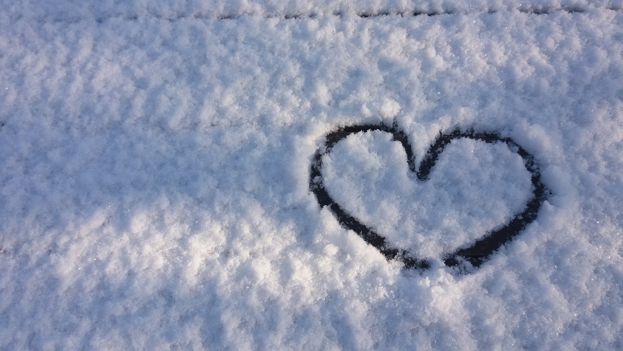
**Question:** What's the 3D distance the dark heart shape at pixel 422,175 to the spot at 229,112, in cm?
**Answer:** roughly 17.8 centimeters

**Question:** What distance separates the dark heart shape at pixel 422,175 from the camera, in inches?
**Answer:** Roughly 15.1 inches.

